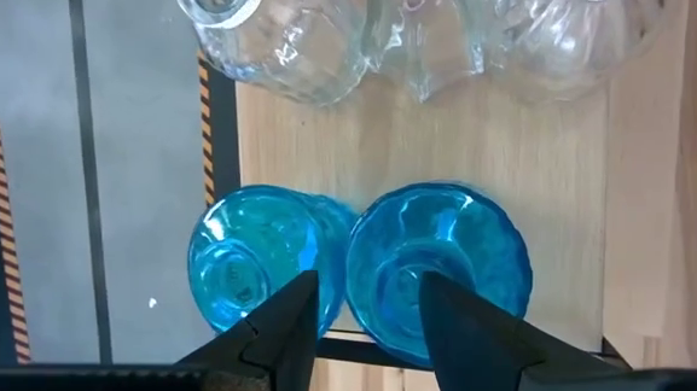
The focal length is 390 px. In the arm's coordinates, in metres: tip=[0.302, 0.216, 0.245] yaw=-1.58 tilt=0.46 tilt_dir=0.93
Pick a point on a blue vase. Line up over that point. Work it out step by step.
Blue vase: pixel (431, 228)
Spot straight below the gripper: (386, 280)
Gap right in the picture ≈ 0.012 m
Gap up in the picture ≈ 0.016 m
Picture right, in the arm's axes = (cos(yaw), sin(yaw)) = (cos(-1.58), sin(-1.58)) = (-0.009, -1.000)
Picture up, in the arm's axes = (-sin(yaw), cos(yaw)) = (1.000, -0.009)
Move = gap right * picture right + gap up * picture up = 0.012 * (-0.009, -1.000) + 0.016 * (1.000, -0.009) = (0.016, -0.012) m
Target = tip + move = (0.302, 0.216) + (0.016, -0.012) = (0.318, 0.204) m
Distance to move = sqrt(0.016^2 + (-0.012)^2) = 0.02000 m
Lined up before the move (within 0.02 m)? 0.02000 >= 0.02, so no
